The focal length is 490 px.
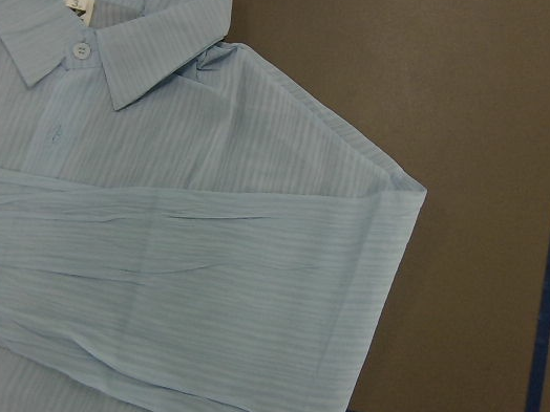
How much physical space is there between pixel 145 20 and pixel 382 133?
19.7cm

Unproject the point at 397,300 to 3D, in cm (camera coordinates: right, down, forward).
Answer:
(8.5, 6.6, 34.4)

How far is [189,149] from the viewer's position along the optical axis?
35.1 centimetres

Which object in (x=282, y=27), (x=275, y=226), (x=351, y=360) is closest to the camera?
(x=351, y=360)

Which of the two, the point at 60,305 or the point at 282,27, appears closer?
the point at 60,305

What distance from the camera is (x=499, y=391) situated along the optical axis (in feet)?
1.11

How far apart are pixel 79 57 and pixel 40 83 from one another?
0.04 metres

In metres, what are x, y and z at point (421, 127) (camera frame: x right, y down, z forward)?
(0.108, -0.058, 0.363)

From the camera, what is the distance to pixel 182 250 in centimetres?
33.9

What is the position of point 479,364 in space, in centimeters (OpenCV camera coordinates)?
(14.0, 10.9, 34.0)

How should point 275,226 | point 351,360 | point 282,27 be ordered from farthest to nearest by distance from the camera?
point 282,27 > point 275,226 > point 351,360

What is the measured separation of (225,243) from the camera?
1.119 ft

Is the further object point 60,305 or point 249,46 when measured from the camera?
point 249,46

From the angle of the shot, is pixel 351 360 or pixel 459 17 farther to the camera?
pixel 459 17

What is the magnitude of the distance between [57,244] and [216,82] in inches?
6.42

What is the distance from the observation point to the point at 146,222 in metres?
0.34

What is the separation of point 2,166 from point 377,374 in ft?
0.99

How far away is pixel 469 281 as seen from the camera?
348 mm

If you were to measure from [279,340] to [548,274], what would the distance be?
0.20 meters

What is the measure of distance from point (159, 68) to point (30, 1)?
11.4 cm

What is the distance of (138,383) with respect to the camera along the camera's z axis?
0.32m

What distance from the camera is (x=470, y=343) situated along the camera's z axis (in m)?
0.34

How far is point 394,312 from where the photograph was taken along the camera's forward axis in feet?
1.12
